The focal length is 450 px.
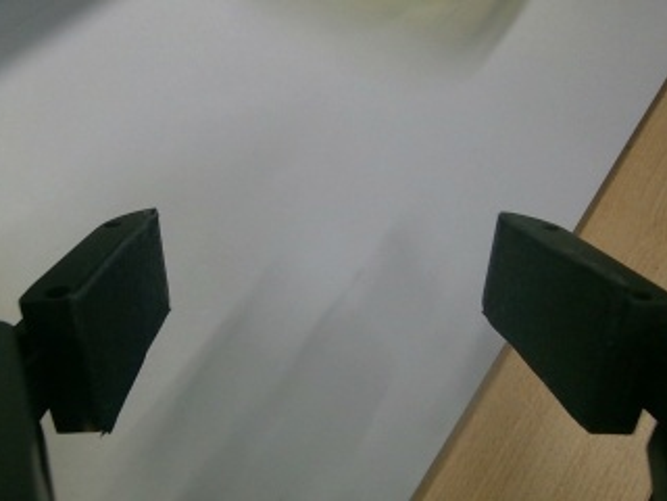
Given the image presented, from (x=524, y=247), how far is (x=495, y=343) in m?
0.047

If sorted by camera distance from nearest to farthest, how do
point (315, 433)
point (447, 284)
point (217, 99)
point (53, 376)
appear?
point (53, 376) → point (315, 433) → point (447, 284) → point (217, 99)

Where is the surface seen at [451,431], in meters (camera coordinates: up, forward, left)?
(-0.048, 0.122, -0.031)

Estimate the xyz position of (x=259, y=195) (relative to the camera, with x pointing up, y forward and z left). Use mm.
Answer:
(19, 152, 25)

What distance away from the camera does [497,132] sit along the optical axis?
0.563ft

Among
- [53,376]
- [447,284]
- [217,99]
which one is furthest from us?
[217,99]

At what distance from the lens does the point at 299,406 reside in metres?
0.121

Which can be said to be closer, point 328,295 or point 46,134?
point 328,295

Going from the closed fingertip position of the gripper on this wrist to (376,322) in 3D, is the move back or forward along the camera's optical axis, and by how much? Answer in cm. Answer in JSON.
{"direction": "forward", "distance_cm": 2.2}

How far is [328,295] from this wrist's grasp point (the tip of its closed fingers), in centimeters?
2.8

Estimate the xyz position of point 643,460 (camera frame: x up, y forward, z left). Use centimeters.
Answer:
(-6.0, 13.7, -8.8)

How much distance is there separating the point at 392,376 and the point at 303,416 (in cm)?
2.7

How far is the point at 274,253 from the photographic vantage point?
142 millimetres

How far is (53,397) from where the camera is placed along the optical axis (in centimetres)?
6.9

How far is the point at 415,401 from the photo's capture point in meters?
0.124

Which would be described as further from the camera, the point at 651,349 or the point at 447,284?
the point at 447,284

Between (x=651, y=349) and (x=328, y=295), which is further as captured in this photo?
(x=328, y=295)

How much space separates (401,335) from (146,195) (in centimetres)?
9.4

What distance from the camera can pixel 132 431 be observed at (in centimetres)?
11.5

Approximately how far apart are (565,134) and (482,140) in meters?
0.031

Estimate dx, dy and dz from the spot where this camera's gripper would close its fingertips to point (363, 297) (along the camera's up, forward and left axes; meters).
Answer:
(-0.012, 0.025, -0.008)

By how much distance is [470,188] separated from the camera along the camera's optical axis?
0.522ft

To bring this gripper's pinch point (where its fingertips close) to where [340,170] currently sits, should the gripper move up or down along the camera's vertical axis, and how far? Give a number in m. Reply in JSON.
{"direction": "up", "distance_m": 0.030}

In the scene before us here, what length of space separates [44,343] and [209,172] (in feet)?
0.319

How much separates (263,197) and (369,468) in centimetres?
8.8

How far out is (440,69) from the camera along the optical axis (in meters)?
0.185

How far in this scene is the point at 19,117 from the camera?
0.525 ft
